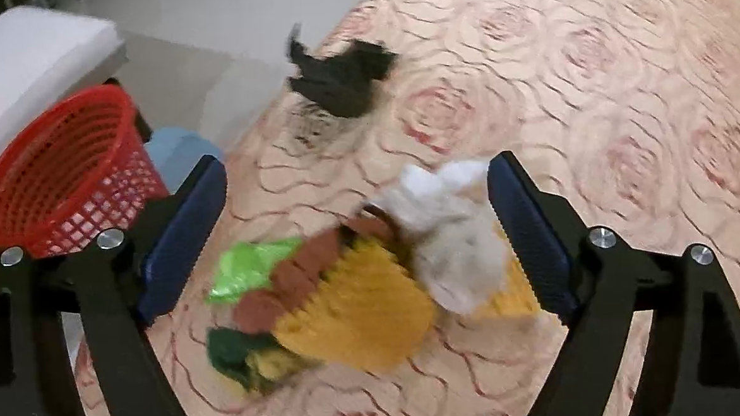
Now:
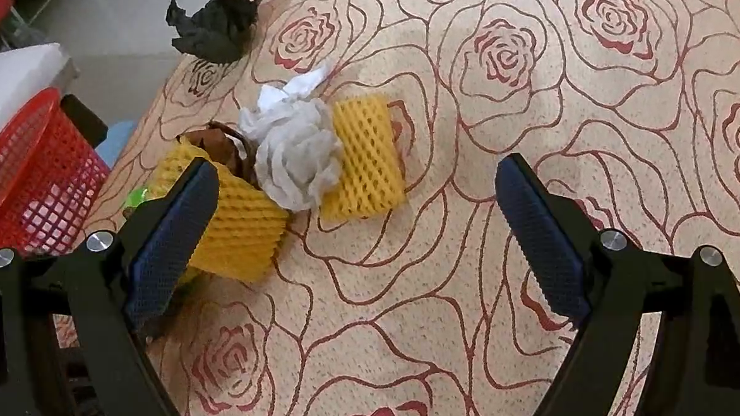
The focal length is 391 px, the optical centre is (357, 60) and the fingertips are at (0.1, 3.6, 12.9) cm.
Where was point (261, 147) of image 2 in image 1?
[433, 244]
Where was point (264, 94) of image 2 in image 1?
[414, 174]
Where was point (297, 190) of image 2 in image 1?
[471, 297]
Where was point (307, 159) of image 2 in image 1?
[488, 268]
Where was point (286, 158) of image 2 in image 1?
[466, 265]
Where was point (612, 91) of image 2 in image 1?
[710, 221]
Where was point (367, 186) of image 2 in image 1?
[526, 292]
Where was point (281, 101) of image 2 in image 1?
[446, 192]
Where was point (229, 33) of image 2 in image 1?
[360, 89]
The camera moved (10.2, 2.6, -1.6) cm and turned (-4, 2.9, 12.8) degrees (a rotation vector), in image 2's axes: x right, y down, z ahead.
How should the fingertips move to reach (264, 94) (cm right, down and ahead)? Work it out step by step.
In image 1: (414, 174)
Lens distortion: small
Without the rotation = (414, 174) rotated by (4, -2.9, -12.8) degrees = (414, 132)
Parallax in x = 414 − 264 = 150 px
Pixels from centre = 414 − 357 = 57 px
Depth = (focal length × move right − pixels from centre × move ahead) ÷ parallax = (391 × 10.2 − 57 × (-1.6)) ÷ 150 = (3988.2 − (-91.2)) ÷ 150 = 4079.4 ÷ 150 = 27.2 cm
Right of the camera = (x − centre x) × depth ÷ focal length = (264 − 357) × 27.2 ÷ 391 = -6.5 cm
Down from the camera = (y − centre y) × depth ÷ focal length = (94 − 60) × 27.2 ÷ 391 = 2.4 cm
Offset = (right, down, depth) − fingertips = (-6.5, 2.4, 27.2) − (0.1, 3.6, 12.9) = (-6.6, -1.2, 14.3) cm
Between the fingers? no
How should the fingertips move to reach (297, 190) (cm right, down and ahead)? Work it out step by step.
In image 1: (471, 297)
Lens distortion: too large to triangulate
Depth by eye ≈ 19.1 cm
Right of the camera ≈ -3.1 cm
Down from the camera ≈ 6.7 cm
Offset = (right, down, depth) − fingertips = (-3.1, 6.7, 19.1) − (0.1, 3.6, 12.9) = (-3.2, 3.1, 6.2) cm
Between the fingers? no
